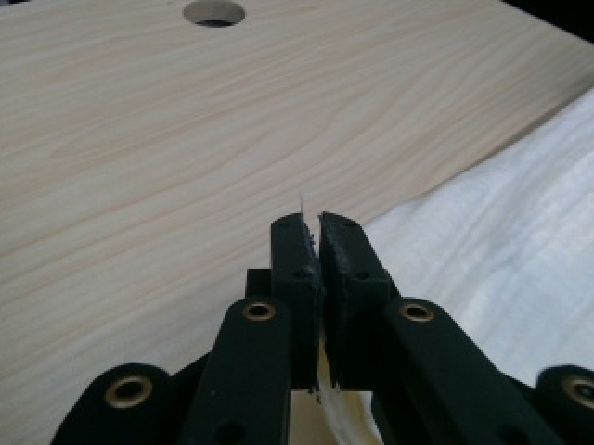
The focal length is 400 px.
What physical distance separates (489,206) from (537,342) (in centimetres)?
7.0

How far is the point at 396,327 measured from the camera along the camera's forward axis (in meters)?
0.070

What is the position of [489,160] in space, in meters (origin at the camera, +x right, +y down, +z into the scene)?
(0.110, -0.036, 0.236)

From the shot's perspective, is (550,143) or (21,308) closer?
(21,308)

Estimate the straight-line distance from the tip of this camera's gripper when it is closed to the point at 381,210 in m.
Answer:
0.103

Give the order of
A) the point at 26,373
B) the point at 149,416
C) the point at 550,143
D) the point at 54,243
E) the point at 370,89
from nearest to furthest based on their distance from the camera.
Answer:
the point at 149,416
the point at 26,373
the point at 54,243
the point at 550,143
the point at 370,89

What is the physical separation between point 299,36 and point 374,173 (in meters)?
0.147

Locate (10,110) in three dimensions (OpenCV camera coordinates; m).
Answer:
(-0.166, -0.065, 0.223)

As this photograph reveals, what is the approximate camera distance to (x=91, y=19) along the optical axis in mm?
292

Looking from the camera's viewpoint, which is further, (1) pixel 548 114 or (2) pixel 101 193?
(1) pixel 548 114

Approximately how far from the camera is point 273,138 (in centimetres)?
23.3

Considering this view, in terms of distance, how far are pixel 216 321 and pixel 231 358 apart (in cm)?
10.5

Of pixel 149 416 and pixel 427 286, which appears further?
pixel 427 286

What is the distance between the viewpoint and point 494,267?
19.1 centimetres

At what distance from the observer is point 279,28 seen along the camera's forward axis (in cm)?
31.1

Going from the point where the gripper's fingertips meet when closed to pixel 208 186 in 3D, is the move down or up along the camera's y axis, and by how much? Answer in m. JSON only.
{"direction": "up", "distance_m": 0.026}

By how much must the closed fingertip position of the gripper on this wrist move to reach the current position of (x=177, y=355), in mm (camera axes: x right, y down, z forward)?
(-50, 43, 38)

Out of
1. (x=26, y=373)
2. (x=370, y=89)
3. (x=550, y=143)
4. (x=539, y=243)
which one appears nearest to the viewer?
(x=26, y=373)

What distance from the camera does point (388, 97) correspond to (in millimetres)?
270

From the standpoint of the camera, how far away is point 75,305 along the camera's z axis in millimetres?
158

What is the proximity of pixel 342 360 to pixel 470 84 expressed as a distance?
268mm

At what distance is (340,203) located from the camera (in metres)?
0.208

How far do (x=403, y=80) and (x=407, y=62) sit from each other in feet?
0.083

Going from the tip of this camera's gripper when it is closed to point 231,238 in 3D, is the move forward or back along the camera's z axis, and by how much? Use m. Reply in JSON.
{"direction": "forward", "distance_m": 0.073}

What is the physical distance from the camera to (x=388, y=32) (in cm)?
32.4

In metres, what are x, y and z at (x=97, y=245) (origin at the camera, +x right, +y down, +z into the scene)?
(-0.090, 0.010, 0.176)

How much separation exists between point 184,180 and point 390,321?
6.20 inches
